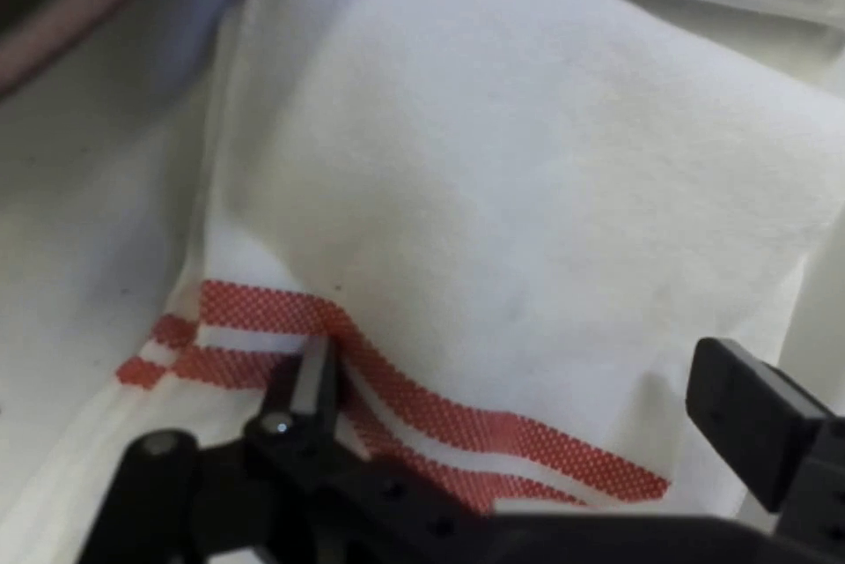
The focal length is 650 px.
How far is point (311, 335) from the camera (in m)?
0.150
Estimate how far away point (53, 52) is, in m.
0.093
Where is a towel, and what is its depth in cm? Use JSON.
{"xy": [530, 197], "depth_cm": 14.5}
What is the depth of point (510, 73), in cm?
13.9
